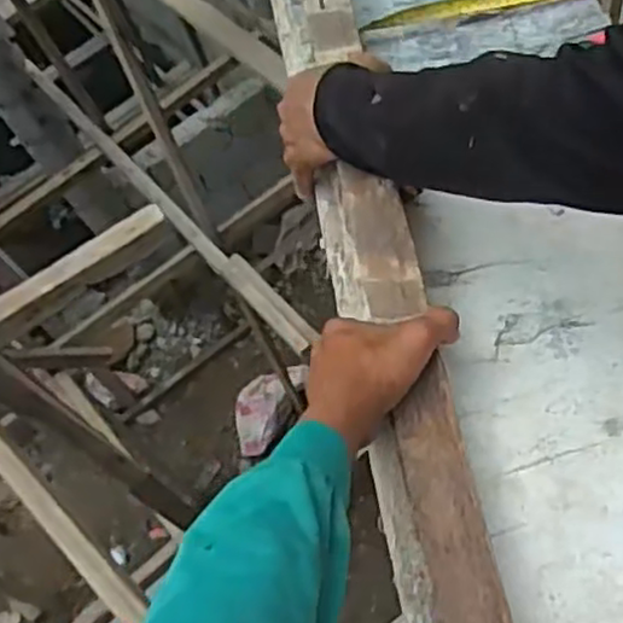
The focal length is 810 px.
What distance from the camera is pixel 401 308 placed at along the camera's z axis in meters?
0.60

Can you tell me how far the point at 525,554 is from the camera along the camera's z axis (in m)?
0.53

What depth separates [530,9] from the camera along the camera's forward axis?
2.697ft

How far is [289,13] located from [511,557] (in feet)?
2.00

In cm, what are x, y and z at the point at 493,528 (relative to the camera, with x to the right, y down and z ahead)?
(12.7, 15.1, 54.7)

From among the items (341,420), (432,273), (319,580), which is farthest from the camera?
(432,273)

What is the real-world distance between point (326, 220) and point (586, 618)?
40.5cm

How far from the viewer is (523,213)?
674 mm

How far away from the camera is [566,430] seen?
569 mm

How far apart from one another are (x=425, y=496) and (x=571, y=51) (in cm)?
28.7

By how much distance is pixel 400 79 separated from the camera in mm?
557

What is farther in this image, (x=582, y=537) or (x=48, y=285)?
(x=48, y=285)

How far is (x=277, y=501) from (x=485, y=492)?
21.4 centimetres

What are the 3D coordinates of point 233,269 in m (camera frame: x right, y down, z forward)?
(-0.262, -0.144, 2.947)

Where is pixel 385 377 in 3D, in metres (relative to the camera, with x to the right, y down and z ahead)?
(0.049, 0.043, 0.525)

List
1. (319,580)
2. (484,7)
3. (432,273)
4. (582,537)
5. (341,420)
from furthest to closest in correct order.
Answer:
1. (484,7)
2. (432,273)
3. (582,537)
4. (341,420)
5. (319,580)

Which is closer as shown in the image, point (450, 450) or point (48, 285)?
point (450, 450)

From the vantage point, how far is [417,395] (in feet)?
1.82

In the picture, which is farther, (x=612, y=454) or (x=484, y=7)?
(x=484, y=7)

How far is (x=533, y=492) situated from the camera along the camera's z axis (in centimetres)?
55.3

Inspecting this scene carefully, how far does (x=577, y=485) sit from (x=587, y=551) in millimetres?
46

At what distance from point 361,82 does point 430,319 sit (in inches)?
7.02

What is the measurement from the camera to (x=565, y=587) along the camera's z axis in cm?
51.7
